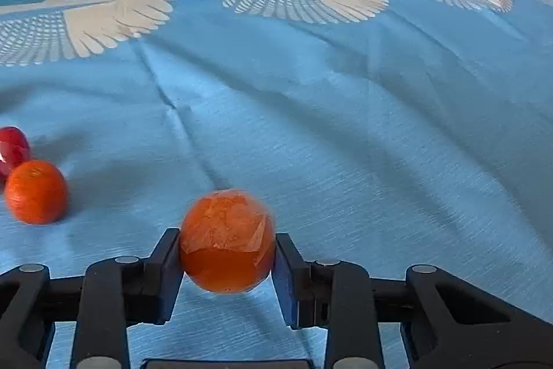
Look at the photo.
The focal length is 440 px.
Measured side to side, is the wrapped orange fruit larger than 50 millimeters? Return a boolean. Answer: False
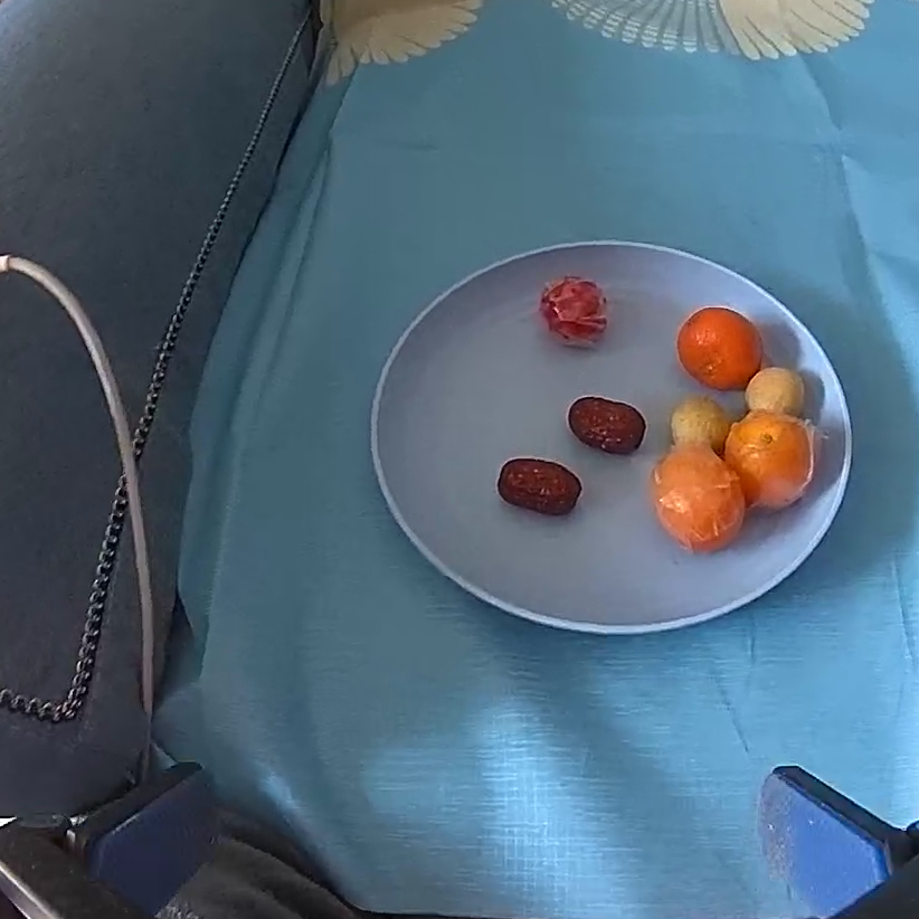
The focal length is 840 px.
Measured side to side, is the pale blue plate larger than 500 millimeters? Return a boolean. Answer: False
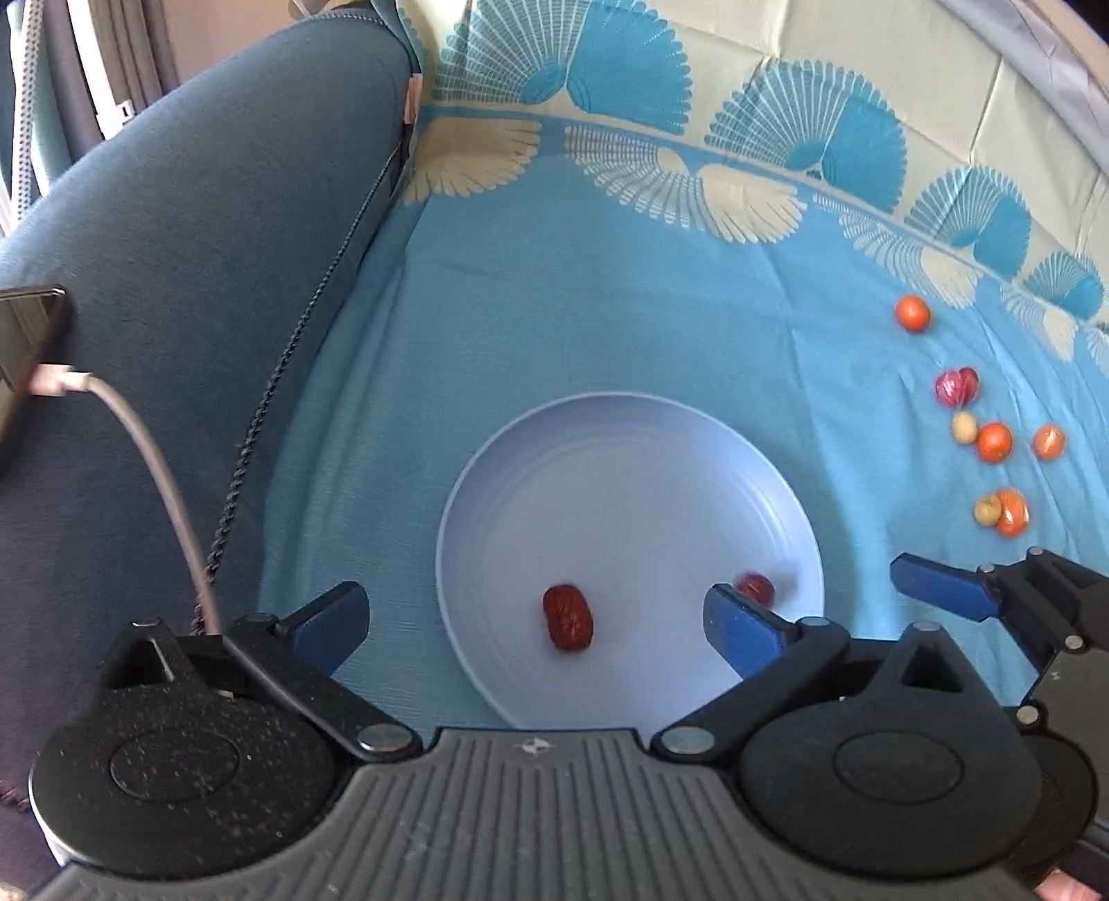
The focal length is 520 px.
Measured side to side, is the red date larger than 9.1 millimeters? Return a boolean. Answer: True
